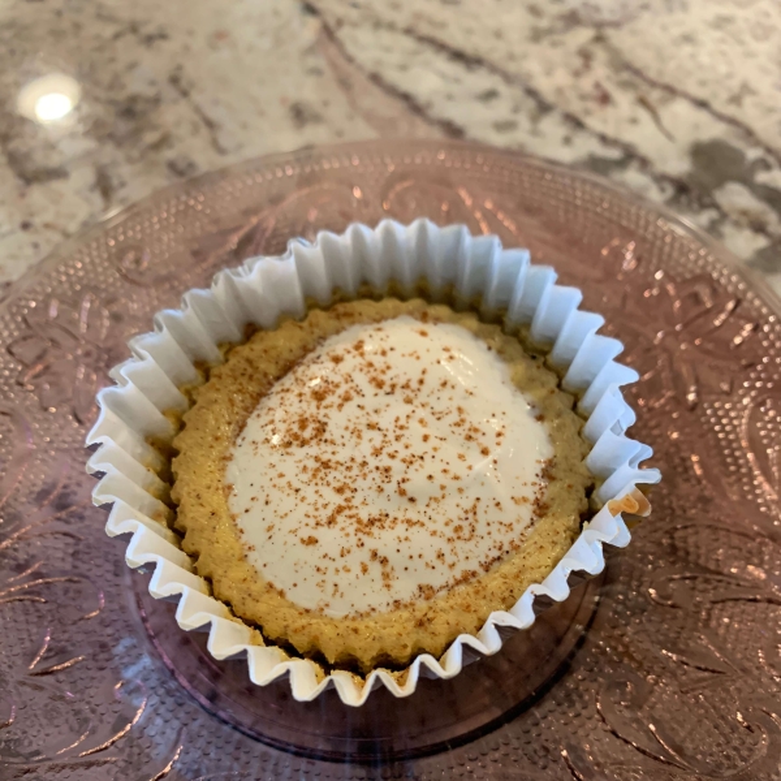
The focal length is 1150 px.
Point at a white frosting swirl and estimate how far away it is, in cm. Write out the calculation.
Pixel: (385, 467)
Opposite edges: (247, 548), (518, 392)
Size in pixels = sqrt((518 - 247)^2 + (548 - 392)^2) = 313 px
Physical size ≈ 3.8 cm
Depth = focal length * physical size / size in pixels = 1150 * 3.8 / 313 = 14.0 cm
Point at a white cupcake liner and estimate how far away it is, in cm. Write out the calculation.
Pixel: (287, 298)
Opposite edges: (91, 470), (630, 369)
Size in pixels = sqrt((630 - 91)^2 + (470 - 369)^2) = 548 px
Physical size ≈ 7.0 cm
Depth = focal length * physical size / size in pixels = 1150 * 7.0 / 548 = 14.7 cm
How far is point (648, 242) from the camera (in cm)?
16.9
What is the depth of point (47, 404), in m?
0.157
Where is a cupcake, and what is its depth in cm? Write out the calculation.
Pixel: (370, 454)
Opposite edges: (96, 501), (628, 408)
Size in pixels = sqrt((628 - 96)^2 + (501 - 408)^2) = 540 px
Physical size ≈ 6.7 cm
Depth = focal length * physical size / size in pixels = 1150 * 6.7 / 540 = 14.3 cm
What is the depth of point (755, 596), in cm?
14.2
